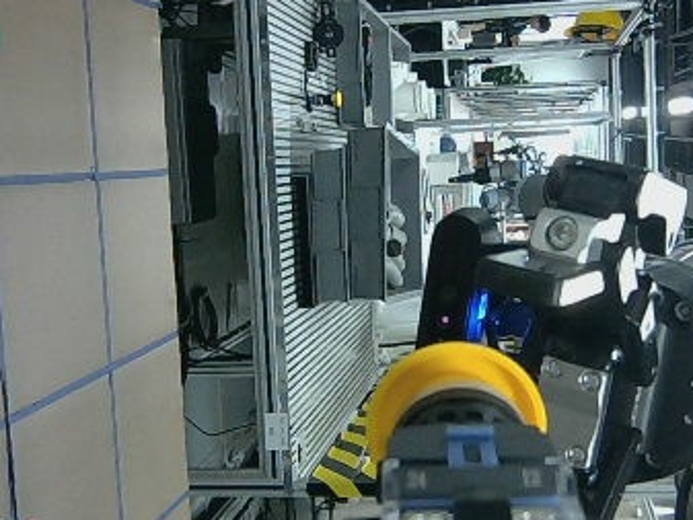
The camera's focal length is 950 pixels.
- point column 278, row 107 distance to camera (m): 1.88
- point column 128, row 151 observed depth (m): 1.27
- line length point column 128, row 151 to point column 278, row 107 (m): 0.65
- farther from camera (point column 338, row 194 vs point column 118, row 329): point column 338, row 194
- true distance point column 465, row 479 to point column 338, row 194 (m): 1.95
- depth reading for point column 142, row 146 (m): 1.32
